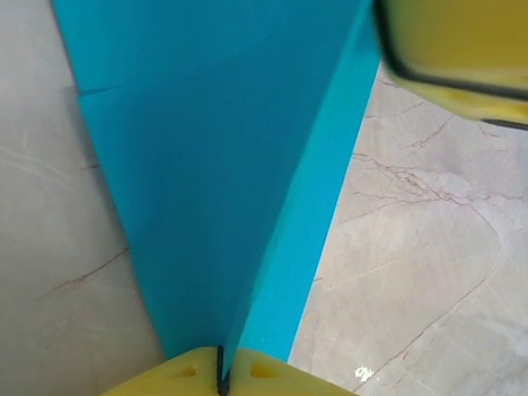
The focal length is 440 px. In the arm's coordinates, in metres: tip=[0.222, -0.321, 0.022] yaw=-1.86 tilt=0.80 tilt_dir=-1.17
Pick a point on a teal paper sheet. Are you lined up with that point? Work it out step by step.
Teal paper sheet: pixel (222, 52)
Going straight down, the gripper lands at: (209, 368)
Gap right in the image ≈ -0.008 m (measured in the arm's xy plane; from this camera angle, the point appears right of the landing spot)
Gap up in the image ≈ 0.063 m
Image right, in the arm's axes = (cos(yaw), sin(yaw)) = (cos(-1.86), sin(-1.86)) = (-0.285, -0.958)
Image up, in the arm's axes = (-sin(yaw), cos(yaw)) = (0.958, -0.285)
Move = gap right × image right + gap up × image up = -0.008 × (-0.285, -0.958) + 0.063 × (0.958, -0.285) = (0.063, -0.010) m
Target = tip + move = (0.222, -0.321) + (0.063, -0.010) = (0.285, -0.331) m
Length of the move = √(0.063² + (-0.010)²) = 0.064 m
Lined up (within 0.02 m)? 0.064 ≥ 0.02, so no
